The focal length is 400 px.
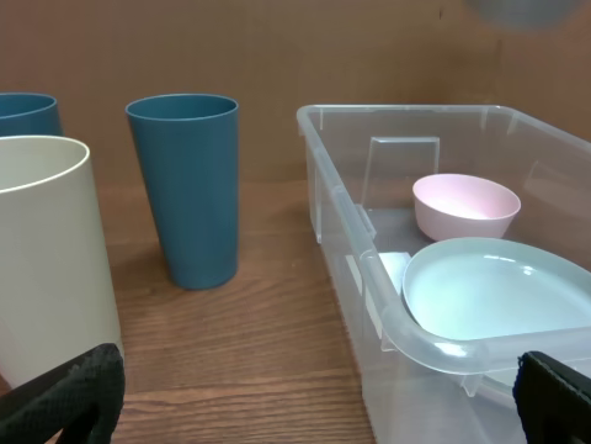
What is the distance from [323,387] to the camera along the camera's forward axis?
0.287 m

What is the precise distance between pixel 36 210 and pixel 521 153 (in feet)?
1.516

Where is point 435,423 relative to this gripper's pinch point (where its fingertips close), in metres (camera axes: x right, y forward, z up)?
(0.063, 0.094, -0.064)

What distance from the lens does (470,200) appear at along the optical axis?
1.503 ft

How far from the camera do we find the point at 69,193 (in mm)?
216

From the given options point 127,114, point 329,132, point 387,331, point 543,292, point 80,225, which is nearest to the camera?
point 387,331

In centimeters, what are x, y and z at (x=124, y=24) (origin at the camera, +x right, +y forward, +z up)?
(-20.7, 49.9, 24.1)

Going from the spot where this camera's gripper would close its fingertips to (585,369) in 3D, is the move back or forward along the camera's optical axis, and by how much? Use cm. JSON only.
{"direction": "forward", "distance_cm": 5.6}

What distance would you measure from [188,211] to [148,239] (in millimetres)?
152

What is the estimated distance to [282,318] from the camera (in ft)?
1.153

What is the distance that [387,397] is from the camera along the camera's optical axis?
0.702ft

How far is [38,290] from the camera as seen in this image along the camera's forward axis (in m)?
0.223

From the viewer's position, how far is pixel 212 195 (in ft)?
1.110

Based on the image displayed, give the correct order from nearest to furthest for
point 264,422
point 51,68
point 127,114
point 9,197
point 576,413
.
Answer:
point 576,413, point 9,197, point 264,422, point 127,114, point 51,68

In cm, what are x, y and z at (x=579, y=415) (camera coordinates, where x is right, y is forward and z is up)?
(5.2, 6.9, -3.5)

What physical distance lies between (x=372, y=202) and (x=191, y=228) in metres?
0.258

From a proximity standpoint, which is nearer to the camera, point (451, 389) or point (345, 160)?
point (451, 389)

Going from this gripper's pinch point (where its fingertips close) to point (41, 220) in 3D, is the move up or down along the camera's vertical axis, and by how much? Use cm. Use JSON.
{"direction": "up", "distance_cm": 3.5}

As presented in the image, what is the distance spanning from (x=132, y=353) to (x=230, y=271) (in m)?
0.114

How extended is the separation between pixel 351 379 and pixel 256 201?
1.022 ft

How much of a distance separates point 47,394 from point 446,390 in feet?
0.502

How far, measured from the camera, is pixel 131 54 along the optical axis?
1.696 ft

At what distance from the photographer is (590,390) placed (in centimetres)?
6.8

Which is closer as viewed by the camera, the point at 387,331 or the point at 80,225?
the point at 387,331

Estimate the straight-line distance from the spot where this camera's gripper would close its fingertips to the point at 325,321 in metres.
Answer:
0.259

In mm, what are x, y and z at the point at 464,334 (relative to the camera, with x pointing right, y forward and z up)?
(136, 311, -90)

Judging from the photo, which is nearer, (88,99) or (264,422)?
(264,422)
